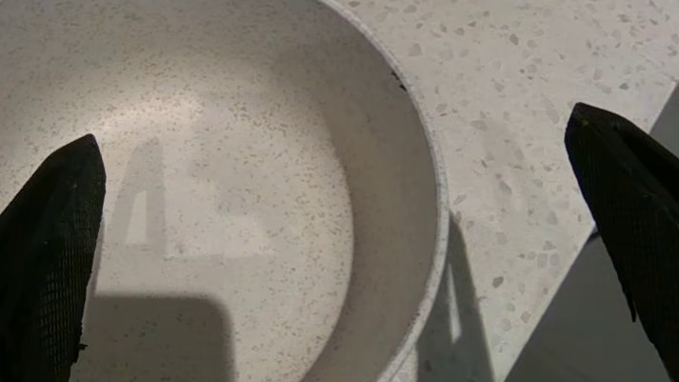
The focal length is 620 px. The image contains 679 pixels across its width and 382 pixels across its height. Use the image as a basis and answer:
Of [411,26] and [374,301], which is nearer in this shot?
[374,301]

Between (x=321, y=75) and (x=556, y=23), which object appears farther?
(x=556, y=23)

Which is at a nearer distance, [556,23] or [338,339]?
[338,339]

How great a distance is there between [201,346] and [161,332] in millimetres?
11

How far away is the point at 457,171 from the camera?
0.652ft

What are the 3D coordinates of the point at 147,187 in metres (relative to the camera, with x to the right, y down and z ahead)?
(-0.054, -0.001, 0.171)

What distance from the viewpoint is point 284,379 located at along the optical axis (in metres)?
0.160

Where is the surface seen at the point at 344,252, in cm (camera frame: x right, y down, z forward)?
(0.1, 1.7, 17.0)

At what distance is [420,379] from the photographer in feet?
0.567

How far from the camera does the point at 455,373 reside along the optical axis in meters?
0.175

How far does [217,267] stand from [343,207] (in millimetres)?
38

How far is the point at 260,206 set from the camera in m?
0.173

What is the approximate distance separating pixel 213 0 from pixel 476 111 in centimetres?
9.5

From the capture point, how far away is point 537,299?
18.9 cm

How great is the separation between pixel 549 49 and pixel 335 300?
0.120 meters

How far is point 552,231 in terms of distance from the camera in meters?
0.197

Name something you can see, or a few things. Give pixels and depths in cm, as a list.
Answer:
- cream-white bowl (221, 208): 17.2 cm

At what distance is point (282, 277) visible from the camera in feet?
0.550
